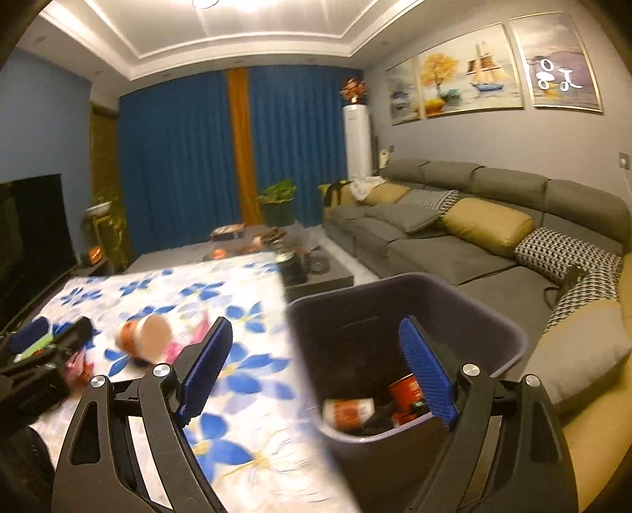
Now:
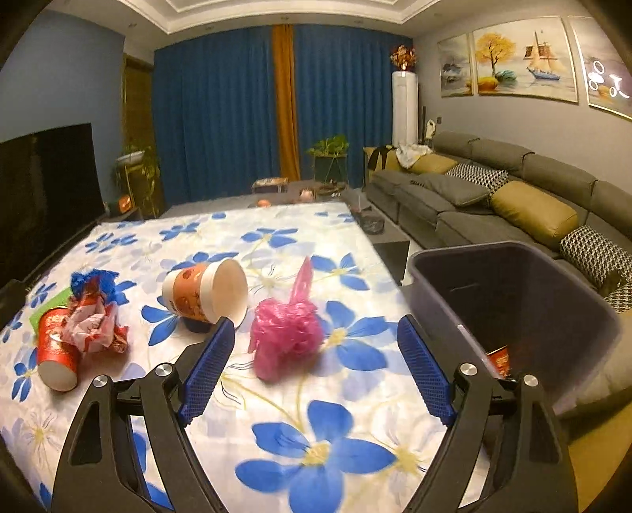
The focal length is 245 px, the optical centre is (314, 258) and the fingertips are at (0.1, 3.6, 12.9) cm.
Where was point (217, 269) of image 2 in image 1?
[145, 322]
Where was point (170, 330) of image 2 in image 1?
[123, 366]
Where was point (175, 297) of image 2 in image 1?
[123, 342]
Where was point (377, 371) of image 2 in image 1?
[253, 394]
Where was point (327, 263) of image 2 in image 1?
[238, 312]
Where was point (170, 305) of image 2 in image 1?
[122, 348]
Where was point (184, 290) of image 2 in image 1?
[126, 337]
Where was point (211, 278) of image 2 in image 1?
[141, 329]
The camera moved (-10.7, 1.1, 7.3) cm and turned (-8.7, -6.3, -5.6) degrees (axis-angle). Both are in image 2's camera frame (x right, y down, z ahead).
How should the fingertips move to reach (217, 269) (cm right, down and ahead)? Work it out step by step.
In image 1: (145, 322)
Lens distortion: too large to triangulate
Depth by eye ≈ 21.5 cm
Right of the camera ≈ -9.0 cm
Down from the camera ≈ 1.0 cm
From the fingertips = (right, down, depth) - fingertips = (-9.0, 1.0, 21.5) - (0.1, 3.6, 12.9) = (-9.1, -2.6, 8.6) cm
Between the fingers? no
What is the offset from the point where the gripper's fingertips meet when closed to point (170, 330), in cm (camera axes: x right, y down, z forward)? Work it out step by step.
In image 1: (123, 366)
Lens distortion: too large to triangulate
Depth by eye ≈ 23.0 cm
Right of the camera ≈ -16.0 cm
Down from the camera ≈ 8.1 cm
From the fingertips = (right, down, depth) - fingertips = (-16.0, 8.1, 23.0) - (0.1, 3.6, 12.9) = (-16.1, 4.5, 10.1) cm
Between the fingers? no
